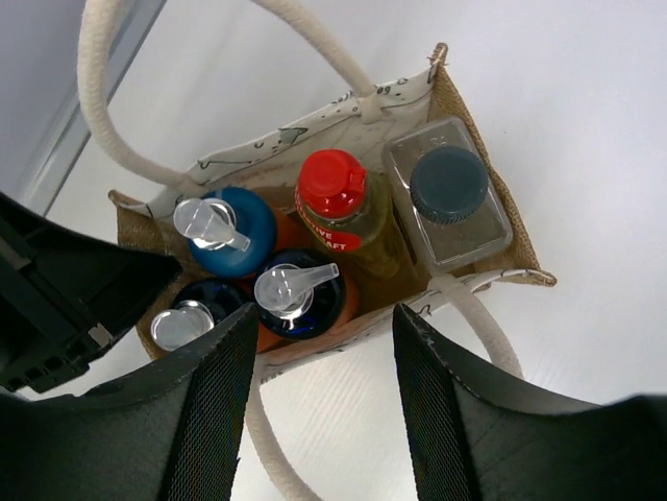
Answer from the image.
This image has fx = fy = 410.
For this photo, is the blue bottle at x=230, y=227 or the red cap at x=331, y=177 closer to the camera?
The red cap.
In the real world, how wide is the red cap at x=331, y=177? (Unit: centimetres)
Approximately 2.8 cm.
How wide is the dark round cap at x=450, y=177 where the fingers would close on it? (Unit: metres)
Approximately 0.034 m.
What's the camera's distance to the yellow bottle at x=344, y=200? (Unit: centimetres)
Approximately 17.6 cm.
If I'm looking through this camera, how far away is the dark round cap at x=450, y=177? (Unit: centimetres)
Approximately 18.4 cm.
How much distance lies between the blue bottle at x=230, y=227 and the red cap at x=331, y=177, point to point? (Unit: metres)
Approximately 0.068 m.
